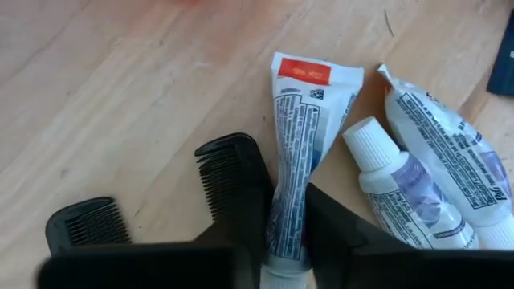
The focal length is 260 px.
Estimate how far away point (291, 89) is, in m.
0.091
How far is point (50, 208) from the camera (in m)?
0.103
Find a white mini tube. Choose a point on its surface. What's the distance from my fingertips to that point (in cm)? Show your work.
Where the fingertips would meet: at (283, 192), depth ≈ 11.0 cm
White mini tube: at (434, 133), depth ≈ 9.3 cm
Ahead = object depth - fingertip depth = 9.3 - 11.0 = -1.7 cm
Right of the fingertips ≈ 5.3 cm
Down from the fingertips ≈ -2.4 cm
Straight-line distance = √(ahead² + right² + down²) = √((-1.7)² + 5.3² + (-2.4)²) = 6.1 cm
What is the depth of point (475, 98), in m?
0.122
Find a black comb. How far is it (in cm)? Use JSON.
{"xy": [84, 224], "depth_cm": 10.3}
